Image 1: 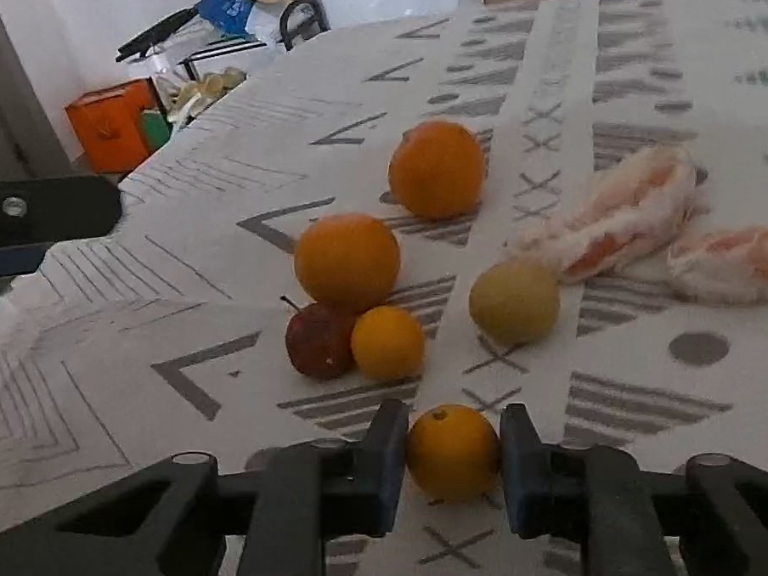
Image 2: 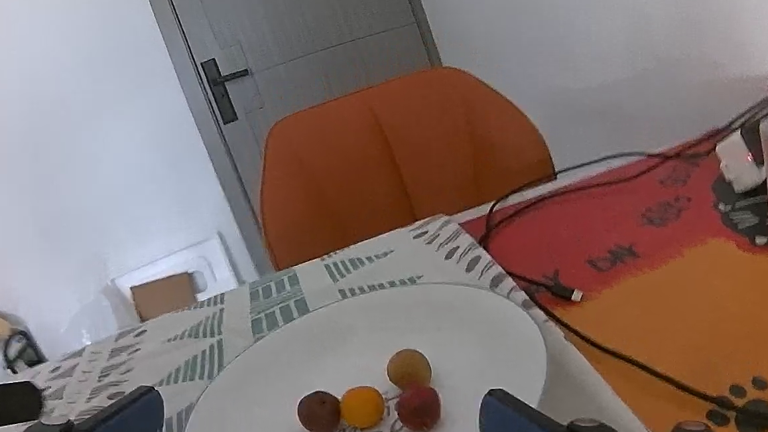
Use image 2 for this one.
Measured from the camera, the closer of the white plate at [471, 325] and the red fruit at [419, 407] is the red fruit.
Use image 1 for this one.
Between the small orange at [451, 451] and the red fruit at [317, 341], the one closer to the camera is the small orange.
